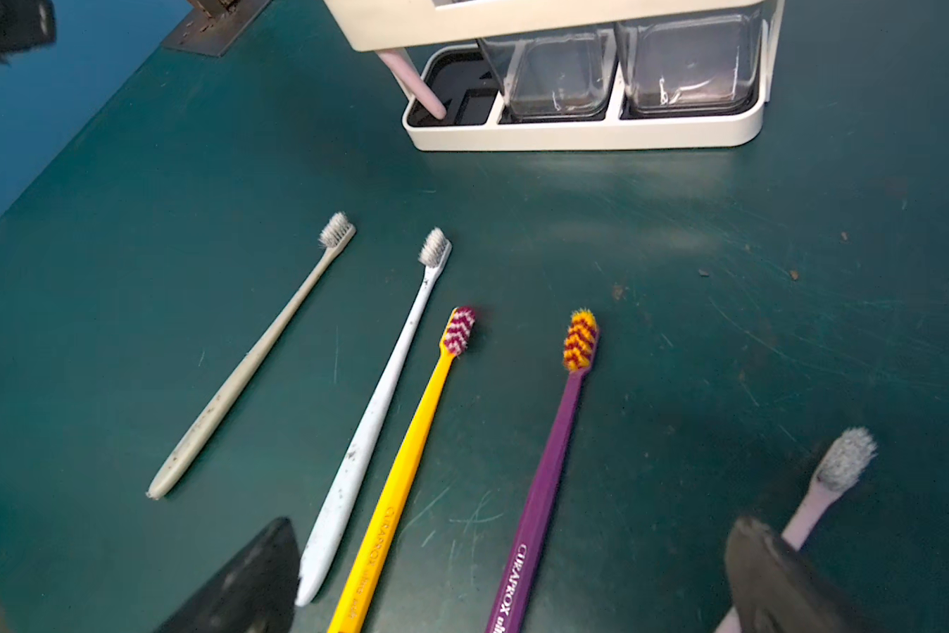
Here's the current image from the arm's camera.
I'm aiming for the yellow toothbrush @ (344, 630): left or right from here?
Left
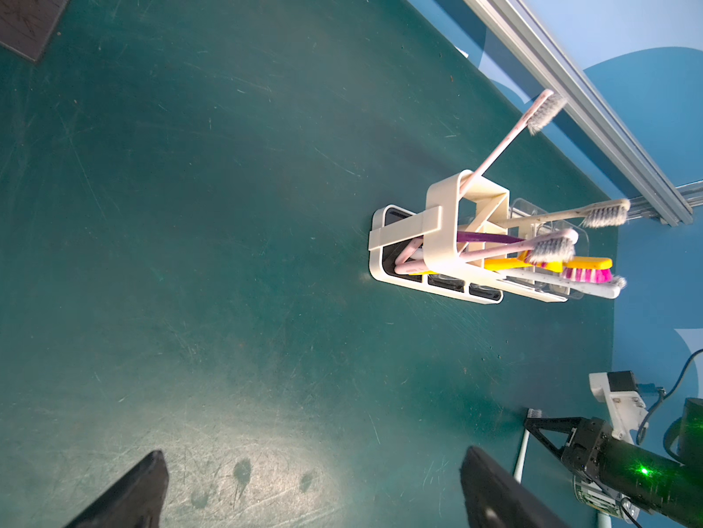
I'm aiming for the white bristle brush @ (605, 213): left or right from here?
Right
